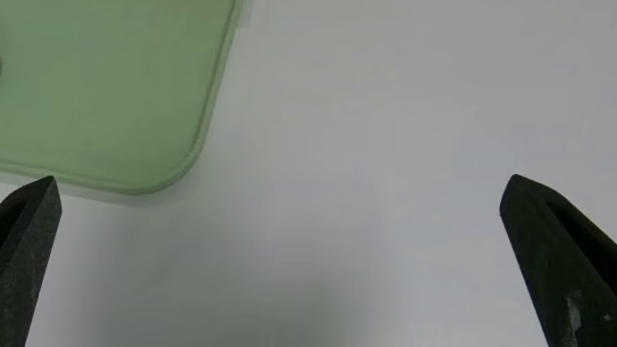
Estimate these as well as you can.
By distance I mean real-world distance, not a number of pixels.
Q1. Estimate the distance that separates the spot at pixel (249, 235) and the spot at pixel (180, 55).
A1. 0.107 meters

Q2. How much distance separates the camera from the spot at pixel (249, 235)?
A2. 0.271 meters

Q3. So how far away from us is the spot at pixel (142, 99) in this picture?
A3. 0.297 meters

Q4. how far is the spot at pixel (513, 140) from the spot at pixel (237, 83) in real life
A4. 0.138 meters

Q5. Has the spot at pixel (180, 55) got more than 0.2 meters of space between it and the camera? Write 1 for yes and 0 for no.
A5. 1

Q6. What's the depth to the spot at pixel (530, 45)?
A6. 0.317 meters

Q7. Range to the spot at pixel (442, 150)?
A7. 0.291 meters

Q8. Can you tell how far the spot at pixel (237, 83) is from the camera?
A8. 0.304 meters

